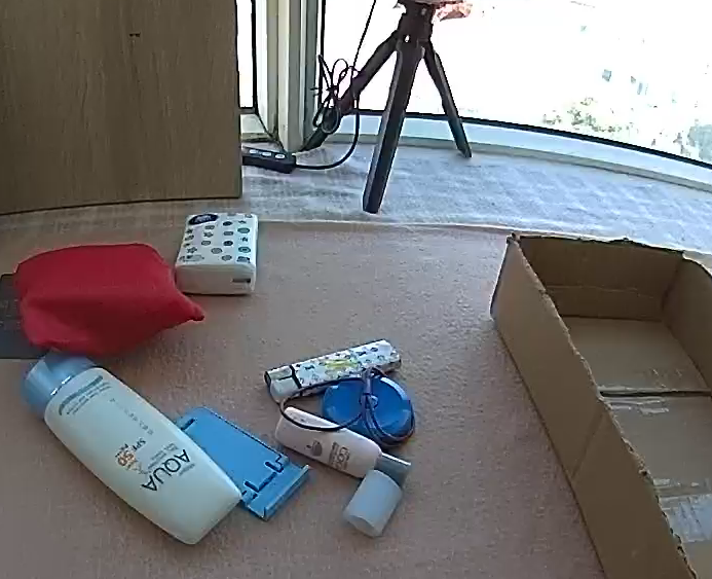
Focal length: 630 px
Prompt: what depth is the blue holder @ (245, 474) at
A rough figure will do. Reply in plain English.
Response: 306 mm from the camera.

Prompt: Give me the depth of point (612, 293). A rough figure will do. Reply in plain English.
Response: Close to 455 mm.

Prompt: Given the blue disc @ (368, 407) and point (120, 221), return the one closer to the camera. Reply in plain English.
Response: The blue disc @ (368, 407) is in front.

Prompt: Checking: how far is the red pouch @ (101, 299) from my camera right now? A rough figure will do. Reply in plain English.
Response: 338 mm from the camera.

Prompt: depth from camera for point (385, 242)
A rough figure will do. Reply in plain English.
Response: Maybe 513 mm.

